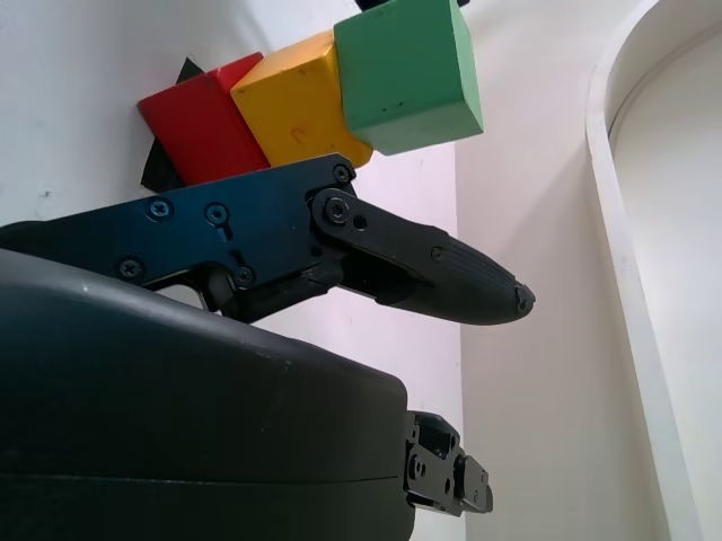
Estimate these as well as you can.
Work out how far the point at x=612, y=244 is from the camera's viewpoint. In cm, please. 63.3 cm, roughly.
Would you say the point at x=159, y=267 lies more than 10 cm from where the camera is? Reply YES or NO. NO
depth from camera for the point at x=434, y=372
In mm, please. That's 553 mm.
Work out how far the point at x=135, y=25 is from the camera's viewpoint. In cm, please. Close to 20.4 cm.
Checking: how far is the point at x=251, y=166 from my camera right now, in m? Looks like 0.202 m.
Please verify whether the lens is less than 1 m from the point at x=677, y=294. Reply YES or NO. YES
